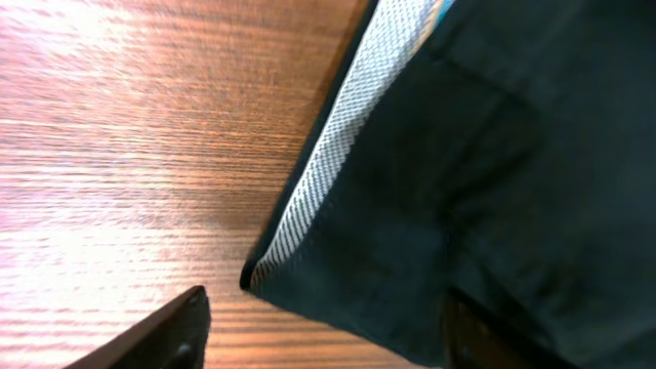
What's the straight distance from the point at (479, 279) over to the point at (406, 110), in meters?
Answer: 0.087
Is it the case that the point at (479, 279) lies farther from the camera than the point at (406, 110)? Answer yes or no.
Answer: yes
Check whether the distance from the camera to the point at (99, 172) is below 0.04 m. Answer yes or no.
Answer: no
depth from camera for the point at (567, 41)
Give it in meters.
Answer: 0.120
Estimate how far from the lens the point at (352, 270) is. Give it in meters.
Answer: 0.132
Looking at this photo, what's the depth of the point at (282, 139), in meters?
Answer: 0.112
